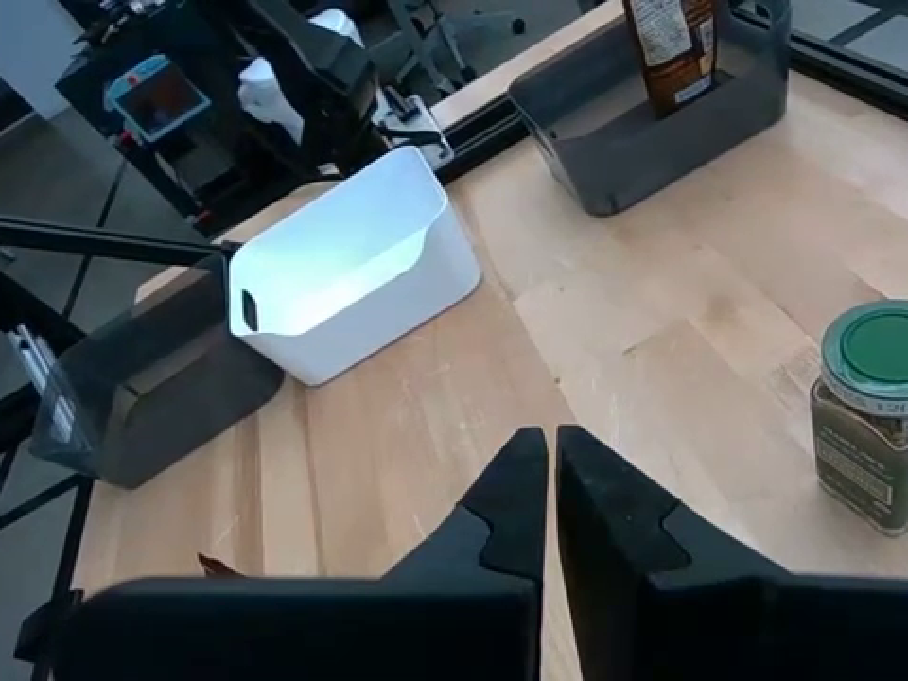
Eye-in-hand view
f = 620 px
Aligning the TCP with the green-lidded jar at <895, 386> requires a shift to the right.
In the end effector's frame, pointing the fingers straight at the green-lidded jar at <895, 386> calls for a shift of 126 mm right and 29 mm down.
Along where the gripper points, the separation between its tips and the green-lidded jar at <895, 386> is 91 mm.
